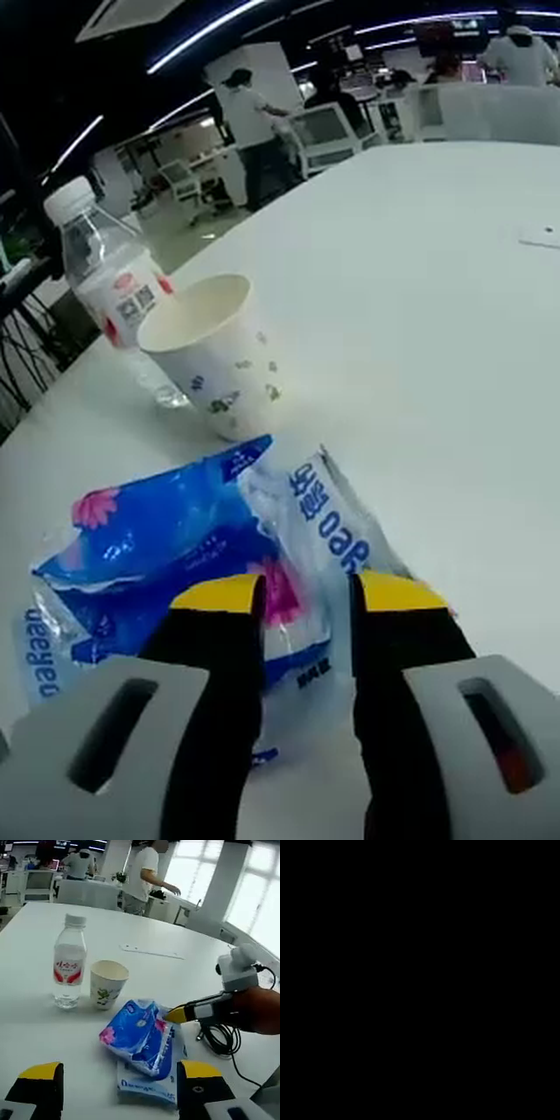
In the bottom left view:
**How far from the camera would you say the thin flat strip at pixel x=153, y=951 is? I need it in cm. Answer in JSON.**
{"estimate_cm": 68.6}

**In the actual world, the paper cup at pixel x=107, y=983 is how far from the white table at pixel x=0, y=1031? I need it in cm. Answer in JSON.**
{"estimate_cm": 20.7}

**What's the depth of the white table at pixel x=0, y=1031 in this frame? I need it in cm. Answer in JSON.**
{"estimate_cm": 20.8}

**How far is pixel x=86, y=914 away from the thin flat strip at pixel x=153, y=951? I need it in cm. Answer in JSON.**
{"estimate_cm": 44.0}

**farther from camera: pixel x=86, y=914 than the paper cup at pixel x=107, y=983? Answer in JSON.**
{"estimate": true}

**From the camera, how far is pixel x=167, y=1091? I need it in cm. Answer in JSON.**
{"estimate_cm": 22.3}

